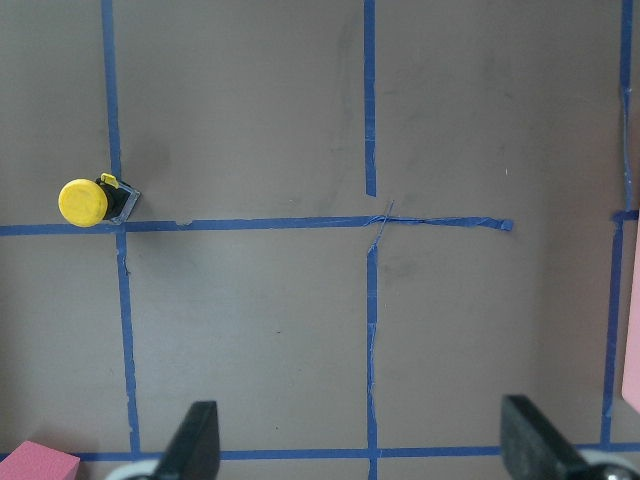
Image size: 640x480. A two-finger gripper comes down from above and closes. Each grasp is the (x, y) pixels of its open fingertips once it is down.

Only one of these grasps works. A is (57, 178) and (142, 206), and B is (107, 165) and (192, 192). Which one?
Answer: A

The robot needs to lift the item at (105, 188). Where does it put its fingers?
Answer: [[76, 233], [119, 169]]

